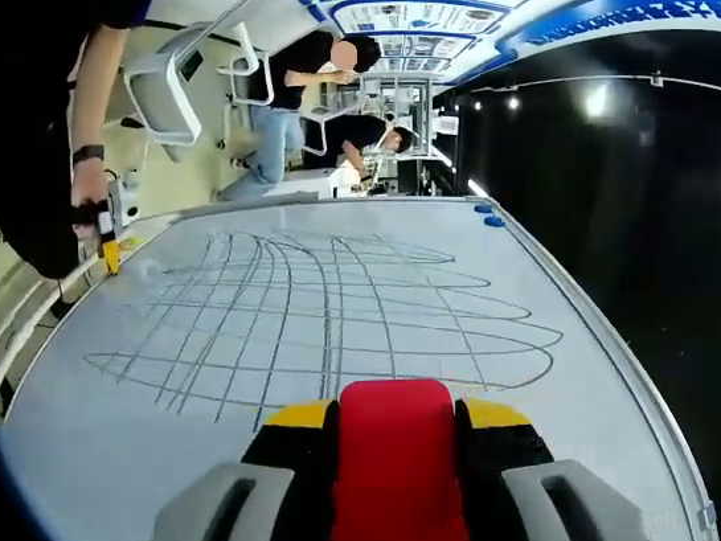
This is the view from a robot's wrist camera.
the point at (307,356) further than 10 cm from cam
Yes
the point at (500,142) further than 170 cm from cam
Yes
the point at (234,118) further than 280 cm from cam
No
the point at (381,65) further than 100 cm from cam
Yes
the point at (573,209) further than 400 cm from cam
No
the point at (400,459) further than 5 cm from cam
Yes
